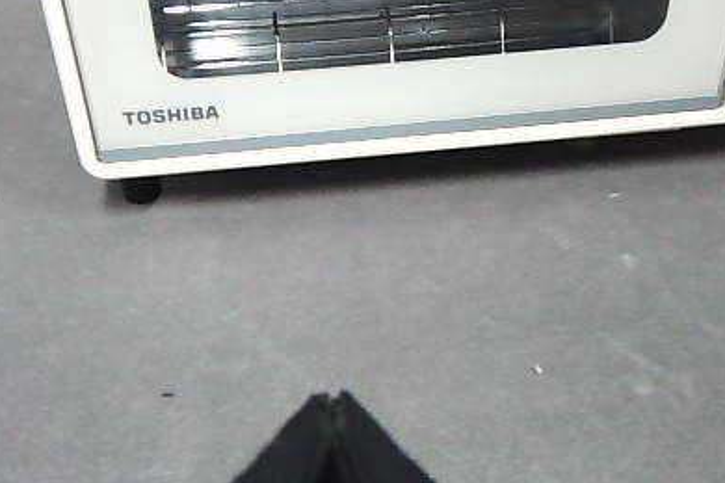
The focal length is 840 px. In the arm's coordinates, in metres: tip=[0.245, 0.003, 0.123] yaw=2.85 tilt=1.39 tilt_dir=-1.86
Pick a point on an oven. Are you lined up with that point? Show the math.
Oven: pixel (281, 12)
Where the gripper would land if it went straight down: below the image
Error right in the image ~ -0.023 m
Error up in the image ~ 0.267 m
Image right, in the arm's axes = (cos(yaw), sin(yaw)) = (cos(2.85), sin(2.85)) = (-0.958, 0.287)
Image up, in the arm's axes = (-sin(yaw), cos(yaw)) = (-0.287, -0.958)
Move = error right * image right + error up * image up = -0.023 * (-0.958, 0.287) + 0.267 * (-0.287, -0.958) = (-0.055, -0.262) m
Target = tip + move = (0.245, 0.003) + (-0.055, -0.262) = (0.190, -0.259) m
Length of the move = sqrt((-0.055)**2 + (-0.262)**2) = 0.268 m
Lined up (within 0.02 m)? 0.268 >= 0.02, so no
